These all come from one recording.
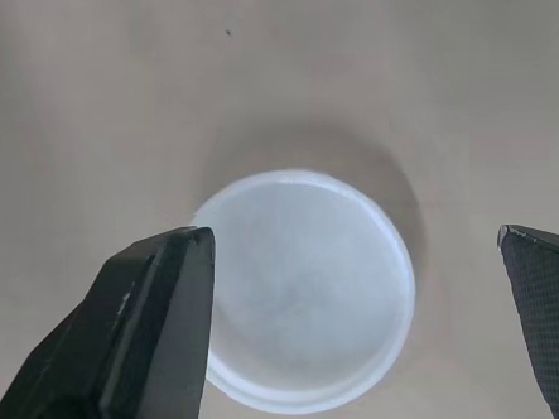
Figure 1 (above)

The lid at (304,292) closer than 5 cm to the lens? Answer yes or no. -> no
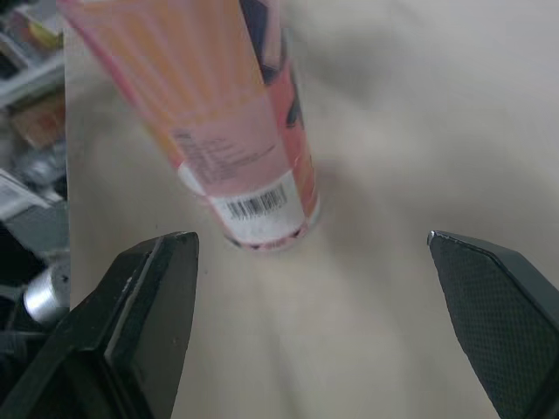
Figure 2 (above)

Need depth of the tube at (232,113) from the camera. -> 10.9 cm
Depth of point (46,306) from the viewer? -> 36.0 cm
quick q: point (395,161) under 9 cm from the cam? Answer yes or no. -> no
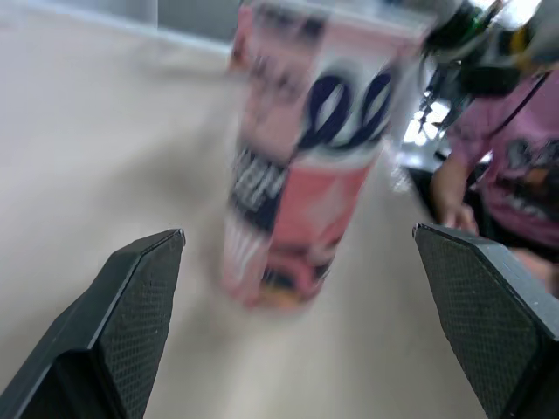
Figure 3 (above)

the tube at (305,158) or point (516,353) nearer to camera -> point (516,353)
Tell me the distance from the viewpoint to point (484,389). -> 7.0 cm
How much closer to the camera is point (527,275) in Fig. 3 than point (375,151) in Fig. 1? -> 6.1 cm
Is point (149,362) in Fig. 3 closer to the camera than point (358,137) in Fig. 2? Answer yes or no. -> yes
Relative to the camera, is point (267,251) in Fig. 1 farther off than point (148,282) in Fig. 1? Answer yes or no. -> yes
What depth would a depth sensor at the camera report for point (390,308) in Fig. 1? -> 12.5 cm
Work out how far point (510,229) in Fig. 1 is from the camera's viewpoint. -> 9.4 cm
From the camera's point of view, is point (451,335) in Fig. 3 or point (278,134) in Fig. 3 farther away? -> point (278,134) in Fig. 3
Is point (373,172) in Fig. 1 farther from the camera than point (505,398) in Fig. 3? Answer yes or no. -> yes
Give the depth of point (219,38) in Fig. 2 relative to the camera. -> 9.2 cm
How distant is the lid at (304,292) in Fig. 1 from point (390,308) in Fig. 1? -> 2.2 cm
